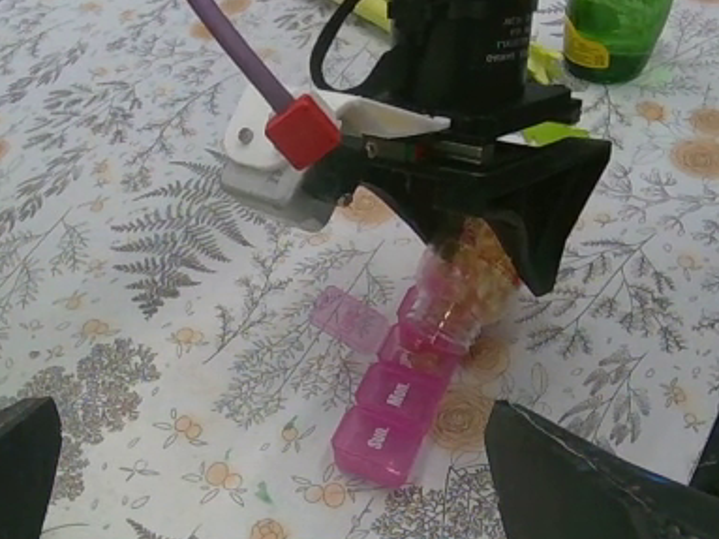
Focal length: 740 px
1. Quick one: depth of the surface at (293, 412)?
It's about 39 centimeters away.
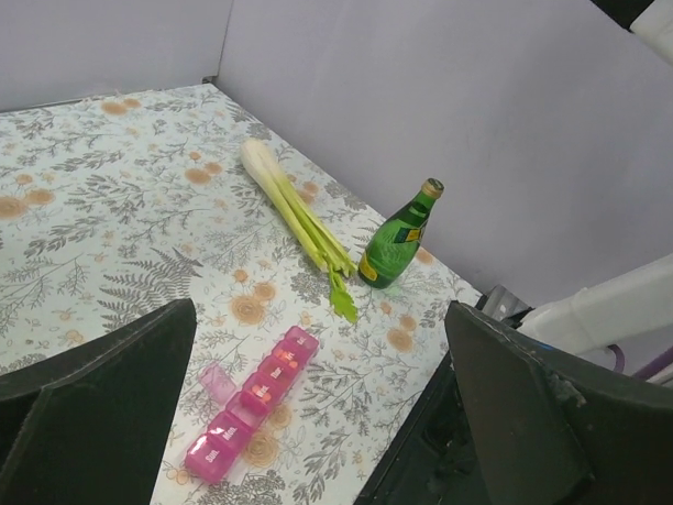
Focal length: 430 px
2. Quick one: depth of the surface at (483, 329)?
It's about 12 centimeters away.
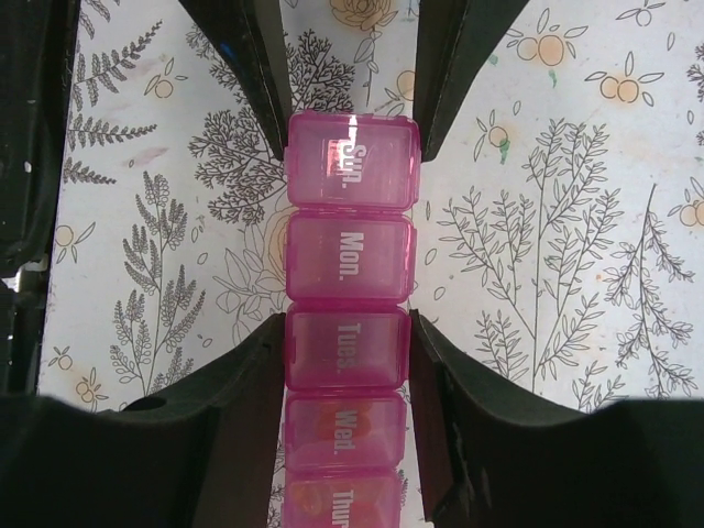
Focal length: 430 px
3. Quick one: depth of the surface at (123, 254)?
It's about 18 centimeters away.
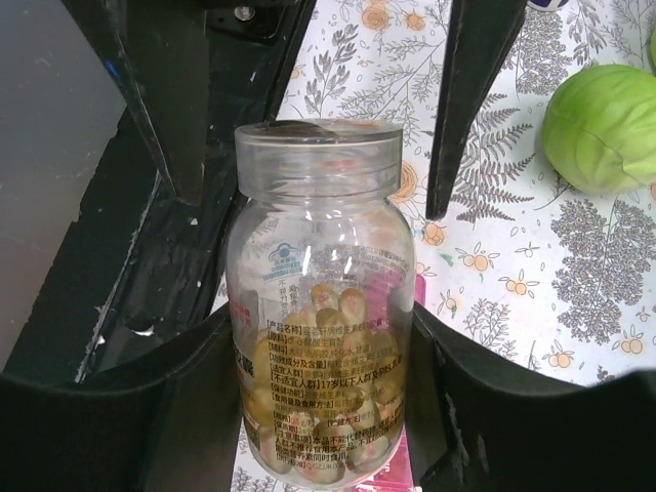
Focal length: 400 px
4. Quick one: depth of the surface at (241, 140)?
It's about 9 centimeters away.
